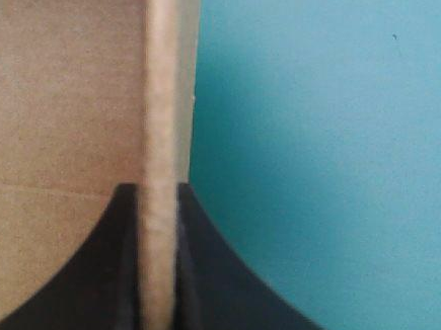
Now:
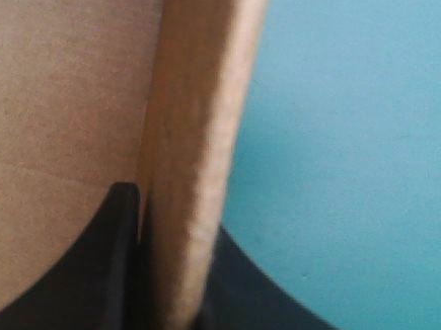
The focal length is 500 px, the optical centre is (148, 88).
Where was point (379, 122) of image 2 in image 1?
[351, 152]
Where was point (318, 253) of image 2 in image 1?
[316, 245]
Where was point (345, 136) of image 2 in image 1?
[328, 162]
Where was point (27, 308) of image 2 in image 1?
on the gripper
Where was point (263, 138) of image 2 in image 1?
[272, 164]
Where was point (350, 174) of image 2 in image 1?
[334, 189]
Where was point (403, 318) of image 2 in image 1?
[384, 296]
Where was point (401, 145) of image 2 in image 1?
[368, 168]
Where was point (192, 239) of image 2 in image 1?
moved
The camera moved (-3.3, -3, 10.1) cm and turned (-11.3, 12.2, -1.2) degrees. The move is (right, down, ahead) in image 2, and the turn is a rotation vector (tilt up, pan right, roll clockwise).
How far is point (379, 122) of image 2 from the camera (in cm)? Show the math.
Match in image 1: (351, 152)
Lens distortion: small
Corrected for the turn = (351, 152) rotated by (11.3, -12.2, 1.2) degrees = (234, 55)
Parallax in x = 234 - 379 = -145 px
Pixels from centre = 234 - 148 = 86 px
Depth = (focal length * move right - pixels from centre * move ahead) / parallax = (500 * (-3.3) - 86 * 10.1) / (-145) = (-1650 - 868.6) / (-145) = -2518.6 / (-145) = 17.4 cm
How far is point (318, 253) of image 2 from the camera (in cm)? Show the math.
Match in image 1: (316, 245)
Lens distortion: small
Corrected for the turn = (316, 245) rotated by (11.3, -12.2, 1.2) degrees = (197, 139)
Parallax in x = 197 - 318 = -121 px
Pixels from centre = 197 - 148 = 49 px
Depth = (focal length * move right - pixels from centre * move ahead) / parallax = (500 * (-3.3) - 49 * 10.1) / (-121) = (-1650 - 494.9) / (-121) = -2144.9 / (-121) = 17.7 cm
